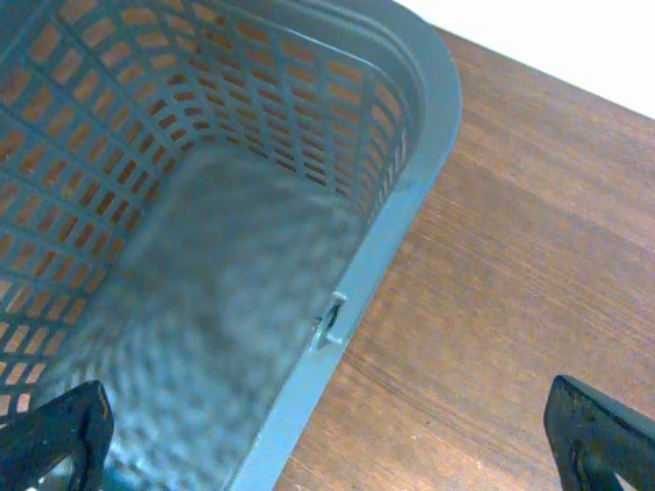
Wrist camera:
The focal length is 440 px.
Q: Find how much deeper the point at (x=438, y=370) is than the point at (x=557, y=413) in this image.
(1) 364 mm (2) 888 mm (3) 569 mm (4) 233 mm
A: (1)
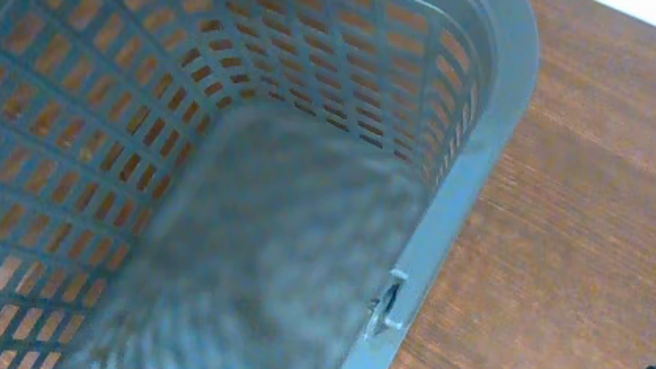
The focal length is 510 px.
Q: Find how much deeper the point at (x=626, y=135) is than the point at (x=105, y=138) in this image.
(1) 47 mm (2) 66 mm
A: (2)
